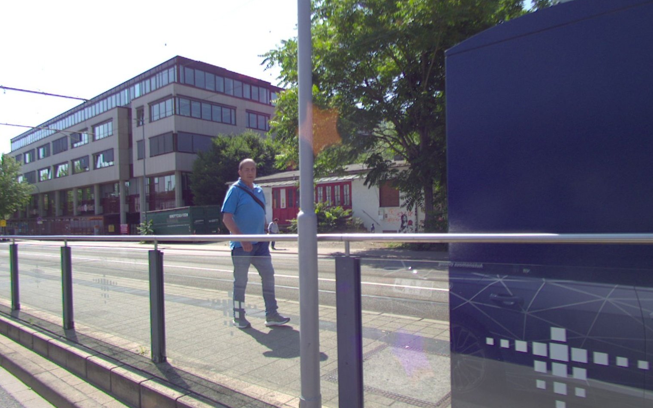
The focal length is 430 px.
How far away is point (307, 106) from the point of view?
2299 millimetres

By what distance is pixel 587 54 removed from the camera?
1.70 m

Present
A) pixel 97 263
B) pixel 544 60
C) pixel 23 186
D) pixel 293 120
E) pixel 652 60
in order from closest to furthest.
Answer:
pixel 652 60, pixel 544 60, pixel 293 120, pixel 97 263, pixel 23 186

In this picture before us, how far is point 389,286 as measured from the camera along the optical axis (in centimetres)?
784

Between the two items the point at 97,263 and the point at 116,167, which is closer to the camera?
the point at 97,263

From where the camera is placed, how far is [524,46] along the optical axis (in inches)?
73.1

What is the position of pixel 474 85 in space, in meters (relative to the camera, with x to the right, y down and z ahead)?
(0.77, -0.60, 2.28)

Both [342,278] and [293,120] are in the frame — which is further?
[342,278]

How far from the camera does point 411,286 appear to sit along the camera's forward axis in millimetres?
7820

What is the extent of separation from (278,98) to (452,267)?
10.8 metres

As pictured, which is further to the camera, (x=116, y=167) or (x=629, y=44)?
(x=116, y=167)

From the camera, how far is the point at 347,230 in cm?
227

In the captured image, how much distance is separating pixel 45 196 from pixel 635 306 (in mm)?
81725

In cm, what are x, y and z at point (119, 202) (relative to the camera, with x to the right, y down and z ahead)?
(-2438, -20, 4973)

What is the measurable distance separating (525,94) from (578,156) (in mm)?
332

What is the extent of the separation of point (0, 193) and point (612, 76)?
239ft

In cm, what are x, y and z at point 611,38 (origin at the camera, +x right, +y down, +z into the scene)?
(105, -59, 164)

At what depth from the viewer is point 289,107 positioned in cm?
219

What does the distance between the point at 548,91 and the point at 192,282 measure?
867 cm

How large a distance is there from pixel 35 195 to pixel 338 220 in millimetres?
83193

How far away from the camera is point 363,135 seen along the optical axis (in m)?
18.3

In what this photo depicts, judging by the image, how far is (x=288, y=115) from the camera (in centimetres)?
218

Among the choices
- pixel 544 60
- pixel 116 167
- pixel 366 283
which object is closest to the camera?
pixel 544 60
